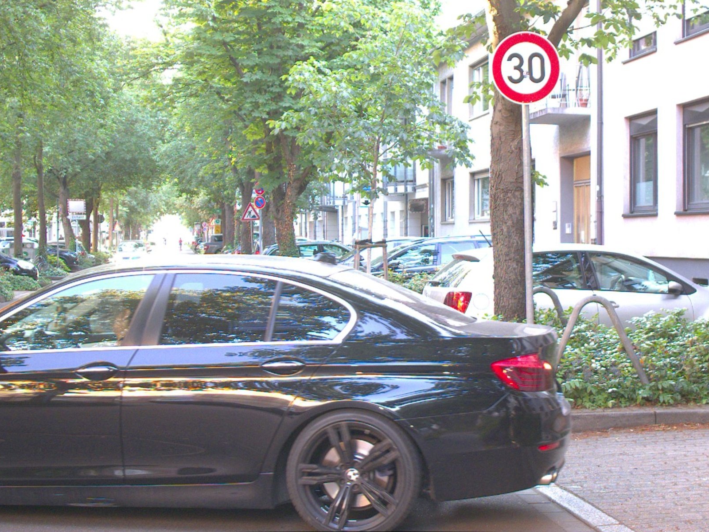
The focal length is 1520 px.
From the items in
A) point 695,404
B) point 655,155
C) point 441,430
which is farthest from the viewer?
point 655,155

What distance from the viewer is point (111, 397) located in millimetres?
7763

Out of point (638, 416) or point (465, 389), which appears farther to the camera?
point (638, 416)

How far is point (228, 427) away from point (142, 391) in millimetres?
472

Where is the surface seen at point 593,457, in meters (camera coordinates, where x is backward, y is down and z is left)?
(-10.92, 1.37, -1.72)

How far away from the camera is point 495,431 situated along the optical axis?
759 cm

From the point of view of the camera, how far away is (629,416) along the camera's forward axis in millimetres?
11837

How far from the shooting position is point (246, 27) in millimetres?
38484

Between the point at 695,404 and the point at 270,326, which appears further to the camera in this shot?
the point at 695,404

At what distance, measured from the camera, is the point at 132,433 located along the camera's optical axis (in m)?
7.78

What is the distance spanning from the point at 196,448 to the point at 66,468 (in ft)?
2.27

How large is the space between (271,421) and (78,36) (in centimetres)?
2930

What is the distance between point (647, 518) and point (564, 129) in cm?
2830

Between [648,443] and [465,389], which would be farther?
[648,443]

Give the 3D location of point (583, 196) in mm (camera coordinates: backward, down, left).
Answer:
(-35421, -1606, -5345)

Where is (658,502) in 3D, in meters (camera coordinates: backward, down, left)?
(-8.98, 1.39, -1.80)

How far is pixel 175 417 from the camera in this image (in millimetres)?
7706

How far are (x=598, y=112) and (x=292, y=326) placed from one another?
83.2 ft

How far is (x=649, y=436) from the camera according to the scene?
11620 millimetres

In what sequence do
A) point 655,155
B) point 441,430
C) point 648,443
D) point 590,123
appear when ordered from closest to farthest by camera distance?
point 441,430 → point 648,443 → point 655,155 → point 590,123

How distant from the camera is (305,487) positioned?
7.67 m

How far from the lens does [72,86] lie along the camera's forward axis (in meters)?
42.4

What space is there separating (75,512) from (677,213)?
68.7 feet
